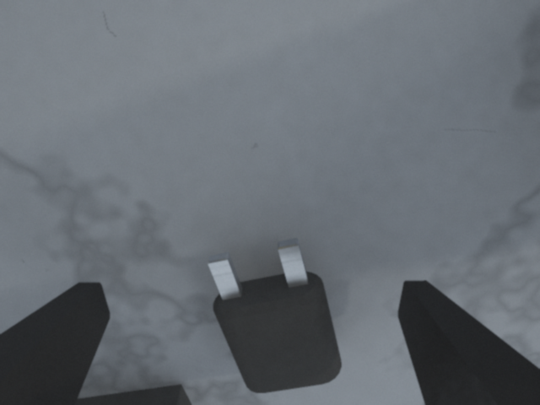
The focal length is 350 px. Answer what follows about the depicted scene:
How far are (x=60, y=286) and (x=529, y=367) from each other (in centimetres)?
13.9

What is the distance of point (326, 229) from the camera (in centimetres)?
11.4

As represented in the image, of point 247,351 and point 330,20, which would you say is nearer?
point 330,20

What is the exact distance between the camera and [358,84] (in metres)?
0.093

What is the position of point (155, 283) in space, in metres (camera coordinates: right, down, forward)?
(-0.040, 0.029, 0.125)

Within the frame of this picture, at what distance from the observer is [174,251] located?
11.9 cm

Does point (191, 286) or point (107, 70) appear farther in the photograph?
point (191, 286)

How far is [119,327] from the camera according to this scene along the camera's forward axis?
0.444 feet

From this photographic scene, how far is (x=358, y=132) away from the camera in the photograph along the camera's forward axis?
99mm

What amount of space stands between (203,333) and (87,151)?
7.8 cm

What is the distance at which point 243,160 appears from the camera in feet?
0.340

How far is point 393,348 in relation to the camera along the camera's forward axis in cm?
13.9

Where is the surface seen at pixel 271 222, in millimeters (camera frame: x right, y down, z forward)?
(0, 6, 113)

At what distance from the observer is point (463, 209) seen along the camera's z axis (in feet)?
0.362

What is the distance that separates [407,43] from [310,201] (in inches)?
1.95

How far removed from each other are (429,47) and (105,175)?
9.6cm

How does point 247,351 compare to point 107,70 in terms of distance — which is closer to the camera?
point 107,70
